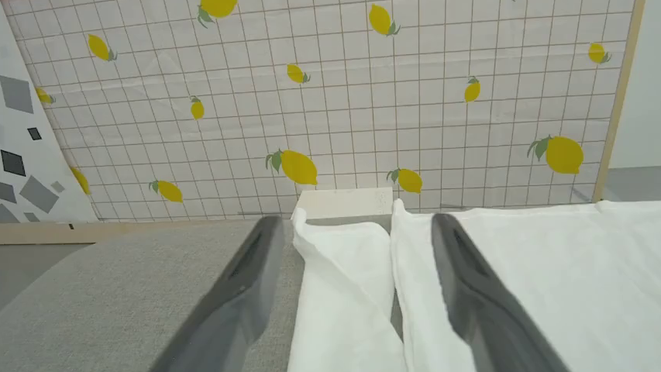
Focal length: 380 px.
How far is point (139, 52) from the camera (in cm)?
78.8
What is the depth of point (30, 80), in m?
0.827
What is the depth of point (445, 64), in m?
0.755
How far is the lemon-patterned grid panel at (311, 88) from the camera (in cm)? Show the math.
Actual size ≈ 124.3 cm
Endpoints: (49, 108), (623, 66)
Size in pixels = √((623 − 49)² + (108 − 66)²) = 576 px
Depth = focal length × actual size ÷ size in pixels = 380 × 124.3 ÷ 576 = 82.0 cm
